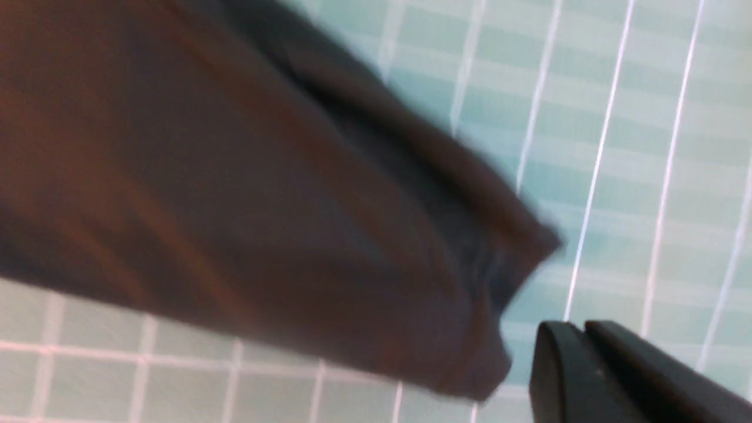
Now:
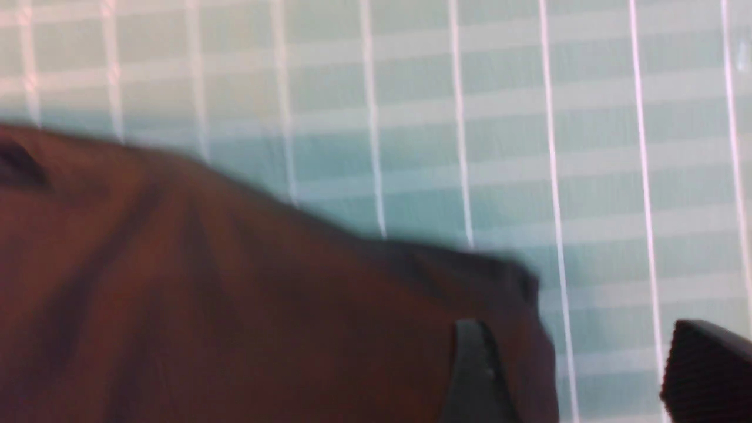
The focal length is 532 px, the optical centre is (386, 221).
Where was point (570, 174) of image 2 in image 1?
[558, 39]
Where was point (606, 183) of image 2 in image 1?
[587, 58]
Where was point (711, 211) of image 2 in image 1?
[666, 111]
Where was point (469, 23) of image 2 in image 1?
out of view
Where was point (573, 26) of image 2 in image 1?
out of view
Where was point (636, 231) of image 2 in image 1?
[600, 112]
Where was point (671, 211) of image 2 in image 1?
[633, 101]
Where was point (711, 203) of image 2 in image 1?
[667, 103]
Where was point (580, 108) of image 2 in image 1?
out of view
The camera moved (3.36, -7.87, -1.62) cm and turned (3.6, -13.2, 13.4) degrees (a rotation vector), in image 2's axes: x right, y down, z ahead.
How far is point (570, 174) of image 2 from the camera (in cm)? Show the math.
Match in image 1: (558, 39)
Lens distortion: small
Without the rotation = (558, 39) rotated by (-3.6, 13.2, -13.4) degrees = (651, 7)
Parallax in y = 7 - 174 = -167 px
Pixels from centre = 7 - 221 = -214 px
Depth = (focal length × move down - pixels from centre × move ahead) / parallax = (532 × (-7.87) - (-214) × (-1.62)) / (-167) = (-4186.84 - 346.68) / (-167) = -4533.52 / (-167) = 27.1 cm
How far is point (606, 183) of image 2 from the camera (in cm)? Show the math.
Match in image 1: (587, 58)
Lens distortion: small
Without the rotation = (587, 58) rotated by (-3.6, 13.2, -13.4) degrees = (690, 17)
Parallax in y = 17 - 183 = -166 px
Pixels from centre = 17 - 221 = -204 px
Depth = (focal length × move down - pixels from centre × move ahead) / parallax = (532 × (-7.87) - (-204) × (-1.62)) / (-166) = (-4186.84 - 330.48) / (-166) = -4517.32 / (-166) = 27.2 cm
